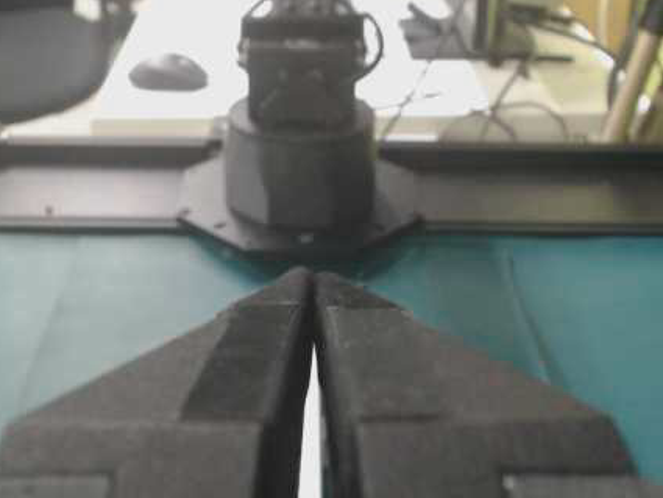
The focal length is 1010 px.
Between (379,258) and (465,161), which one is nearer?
(379,258)

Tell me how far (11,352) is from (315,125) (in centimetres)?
25.6

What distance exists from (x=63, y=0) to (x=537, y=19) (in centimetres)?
137.8

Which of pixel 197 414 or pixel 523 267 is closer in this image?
pixel 197 414

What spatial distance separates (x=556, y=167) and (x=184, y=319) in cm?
39.8

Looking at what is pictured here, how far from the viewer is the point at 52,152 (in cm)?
88.2

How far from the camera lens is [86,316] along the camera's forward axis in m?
0.668

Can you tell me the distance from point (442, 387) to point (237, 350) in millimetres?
25

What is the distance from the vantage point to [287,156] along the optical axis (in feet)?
2.341

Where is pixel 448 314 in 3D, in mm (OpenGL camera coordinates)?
(78, -44, -678)

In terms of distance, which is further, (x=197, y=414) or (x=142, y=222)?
(x=142, y=222)

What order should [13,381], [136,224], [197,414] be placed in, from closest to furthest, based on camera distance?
[197,414]
[13,381]
[136,224]

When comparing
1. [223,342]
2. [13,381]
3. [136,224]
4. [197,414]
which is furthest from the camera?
[136,224]

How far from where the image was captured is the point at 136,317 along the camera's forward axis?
66.9cm

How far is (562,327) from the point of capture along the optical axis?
2.202 ft

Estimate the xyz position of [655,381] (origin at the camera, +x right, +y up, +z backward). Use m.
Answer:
(0.197, -0.081, -0.621)

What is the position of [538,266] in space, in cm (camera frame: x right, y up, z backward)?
(15.1, -1.3, -74.4)

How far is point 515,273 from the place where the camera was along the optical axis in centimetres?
73.3

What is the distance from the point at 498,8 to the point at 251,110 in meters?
2.216

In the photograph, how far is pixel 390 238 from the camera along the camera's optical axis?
2.475 ft

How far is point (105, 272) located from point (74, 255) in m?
0.036

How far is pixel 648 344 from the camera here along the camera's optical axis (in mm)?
659

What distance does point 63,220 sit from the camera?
0.769 metres
